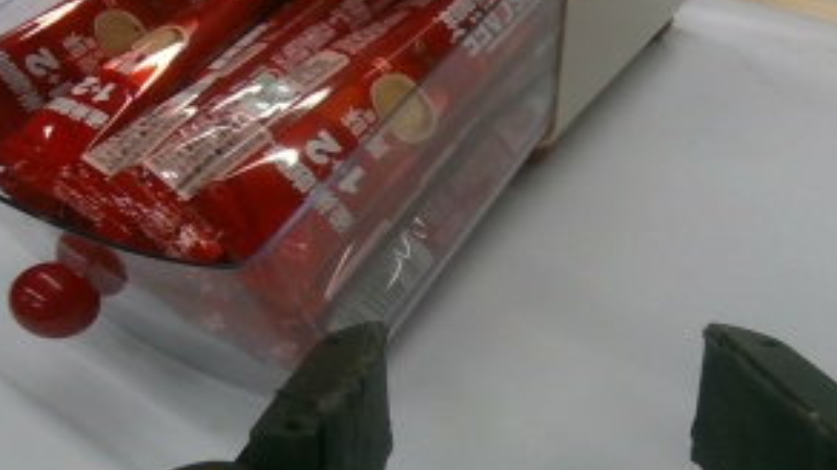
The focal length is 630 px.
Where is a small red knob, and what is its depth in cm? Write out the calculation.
Pixel: (55, 296)
Edges: (25, 328), (79, 274)
Span in the image = √((79 - 25)² + (328 - 274)²) = 76 px
Physical span ≈ 1.6 cm
Distance from the camera = focal length × physical span / span in the image = 630 × 1.6 / 76 = 13.3 cm
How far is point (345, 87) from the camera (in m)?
0.137
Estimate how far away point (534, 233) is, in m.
0.206
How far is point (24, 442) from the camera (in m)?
0.154
